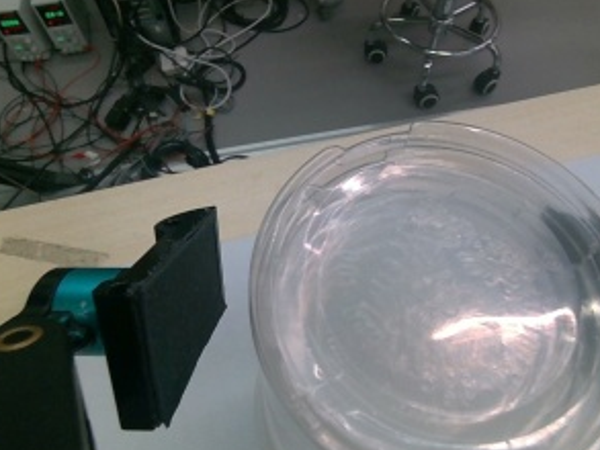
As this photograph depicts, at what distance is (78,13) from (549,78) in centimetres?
136.3

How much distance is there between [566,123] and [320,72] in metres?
1.018

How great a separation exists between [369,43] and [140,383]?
4.341 feet

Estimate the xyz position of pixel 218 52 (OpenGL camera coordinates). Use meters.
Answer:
(-0.233, 0.499, -1.310)

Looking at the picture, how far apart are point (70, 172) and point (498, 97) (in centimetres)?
112.8

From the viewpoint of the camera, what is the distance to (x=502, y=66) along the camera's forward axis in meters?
1.273

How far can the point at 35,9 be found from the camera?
120.7 centimetres

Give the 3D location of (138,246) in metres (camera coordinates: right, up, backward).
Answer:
(-0.100, -0.014, -0.286)

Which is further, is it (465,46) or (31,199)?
(465,46)

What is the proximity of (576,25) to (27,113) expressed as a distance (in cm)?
165.3

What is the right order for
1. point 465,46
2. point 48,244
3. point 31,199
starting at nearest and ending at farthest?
point 48,244
point 31,199
point 465,46

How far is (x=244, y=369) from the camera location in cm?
22.9

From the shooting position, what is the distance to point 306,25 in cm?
137.5

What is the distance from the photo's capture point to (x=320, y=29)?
1365 mm

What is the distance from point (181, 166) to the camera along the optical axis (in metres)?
1.109

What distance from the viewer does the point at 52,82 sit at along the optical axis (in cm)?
128.5

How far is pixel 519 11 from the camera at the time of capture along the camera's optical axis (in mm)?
1399

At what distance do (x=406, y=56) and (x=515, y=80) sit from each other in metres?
0.323

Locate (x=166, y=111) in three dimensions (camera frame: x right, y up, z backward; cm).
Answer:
(-34.9, 30.1, -121.5)

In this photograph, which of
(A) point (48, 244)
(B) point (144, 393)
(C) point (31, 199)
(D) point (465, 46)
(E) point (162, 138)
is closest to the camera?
(B) point (144, 393)

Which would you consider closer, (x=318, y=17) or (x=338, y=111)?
(x=338, y=111)

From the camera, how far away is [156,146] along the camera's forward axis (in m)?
1.136

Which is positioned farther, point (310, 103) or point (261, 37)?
point (261, 37)
